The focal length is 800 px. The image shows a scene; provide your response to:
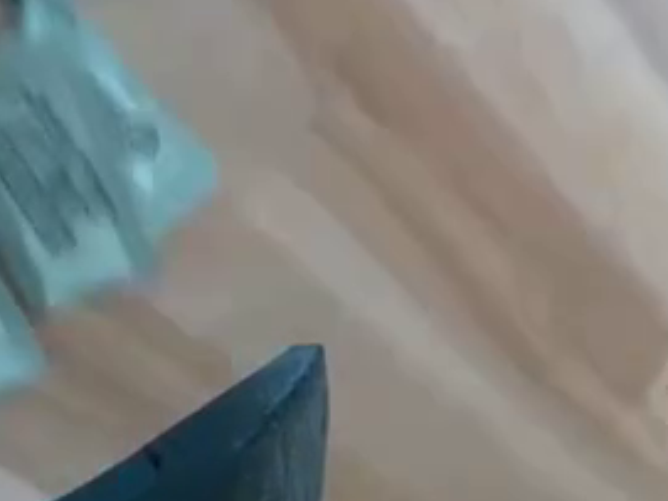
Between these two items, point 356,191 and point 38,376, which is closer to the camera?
point 38,376

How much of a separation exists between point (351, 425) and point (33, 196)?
0.369 feet

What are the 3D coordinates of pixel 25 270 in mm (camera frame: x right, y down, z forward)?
(-72, 5, 204)

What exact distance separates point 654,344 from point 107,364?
19.8 cm

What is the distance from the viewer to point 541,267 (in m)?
0.271

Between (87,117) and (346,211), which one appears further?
(346,211)

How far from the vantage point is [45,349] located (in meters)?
0.213

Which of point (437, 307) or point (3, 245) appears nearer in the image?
point (3, 245)

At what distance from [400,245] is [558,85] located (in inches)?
3.10

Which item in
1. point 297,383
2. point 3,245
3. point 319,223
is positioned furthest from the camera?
point 319,223

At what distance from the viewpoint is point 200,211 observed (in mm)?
223

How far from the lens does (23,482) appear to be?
0.215 metres

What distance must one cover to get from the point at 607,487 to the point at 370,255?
0.454ft

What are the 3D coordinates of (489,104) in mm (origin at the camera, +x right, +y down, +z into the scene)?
(51, -47, 255)

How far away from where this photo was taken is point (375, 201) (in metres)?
0.244

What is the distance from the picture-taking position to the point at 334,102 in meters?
0.234

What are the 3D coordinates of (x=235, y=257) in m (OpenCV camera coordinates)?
(-0.026, 0.002, 0.229)

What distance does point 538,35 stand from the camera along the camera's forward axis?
10.19 inches

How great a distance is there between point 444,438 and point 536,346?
0.045 metres

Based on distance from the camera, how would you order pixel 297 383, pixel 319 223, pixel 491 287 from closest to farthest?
1. pixel 297 383
2. pixel 319 223
3. pixel 491 287

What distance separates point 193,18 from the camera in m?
0.216

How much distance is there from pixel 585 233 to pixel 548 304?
29 millimetres

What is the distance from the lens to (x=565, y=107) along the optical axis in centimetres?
26.7
